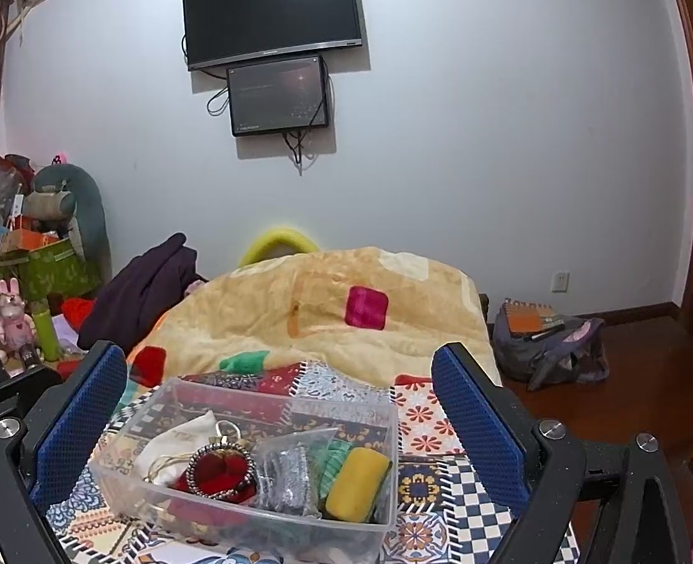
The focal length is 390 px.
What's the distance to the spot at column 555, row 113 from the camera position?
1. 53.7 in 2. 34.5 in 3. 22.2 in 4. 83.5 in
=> 1
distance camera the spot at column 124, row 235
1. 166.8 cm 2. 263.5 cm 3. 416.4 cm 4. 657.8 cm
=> 1
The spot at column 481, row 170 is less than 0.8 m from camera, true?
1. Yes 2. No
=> 2
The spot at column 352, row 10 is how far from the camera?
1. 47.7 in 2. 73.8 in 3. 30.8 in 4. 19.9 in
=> 1
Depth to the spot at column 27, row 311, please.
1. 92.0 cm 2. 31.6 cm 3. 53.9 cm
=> 1
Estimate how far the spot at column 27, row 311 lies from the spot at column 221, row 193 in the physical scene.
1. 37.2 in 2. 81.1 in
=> 1
